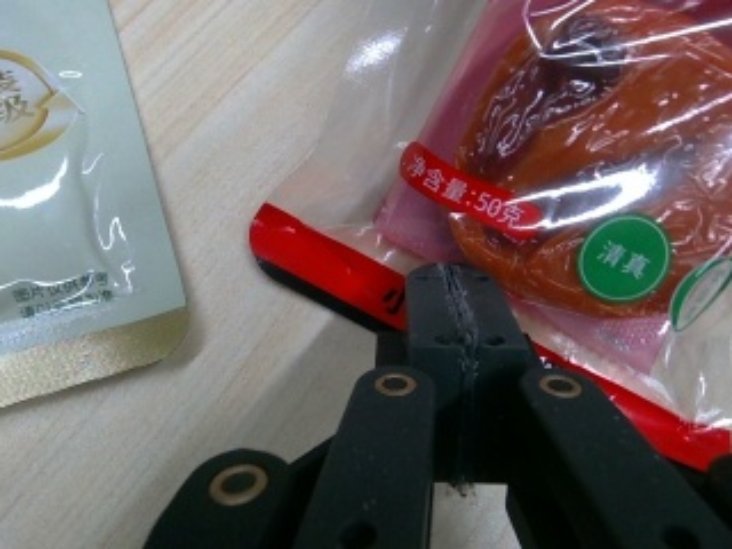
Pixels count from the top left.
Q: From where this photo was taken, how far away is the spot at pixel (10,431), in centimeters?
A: 10.2 cm.
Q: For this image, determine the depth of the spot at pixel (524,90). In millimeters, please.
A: 98 mm.
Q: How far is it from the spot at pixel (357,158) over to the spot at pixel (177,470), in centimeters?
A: 8.0 cm.
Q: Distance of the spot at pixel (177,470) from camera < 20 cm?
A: Yes.
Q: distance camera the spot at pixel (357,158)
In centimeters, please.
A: 12.3 cm.
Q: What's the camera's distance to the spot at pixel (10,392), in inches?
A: 4.0 in.
